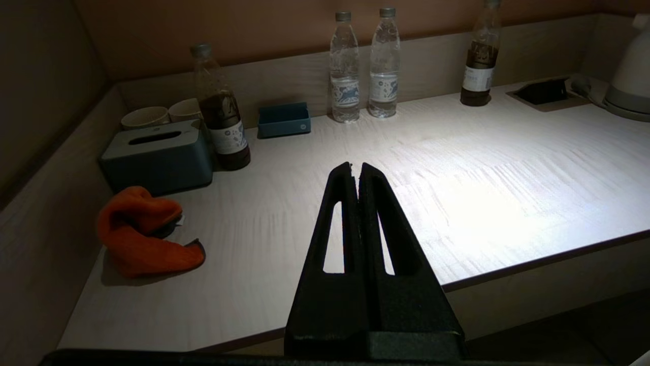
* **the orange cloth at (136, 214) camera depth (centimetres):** 45.9
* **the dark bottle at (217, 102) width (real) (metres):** 0.062
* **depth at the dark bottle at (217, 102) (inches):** 22.3
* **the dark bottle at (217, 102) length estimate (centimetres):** 22.9
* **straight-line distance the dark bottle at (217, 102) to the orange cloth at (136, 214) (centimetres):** 22.7
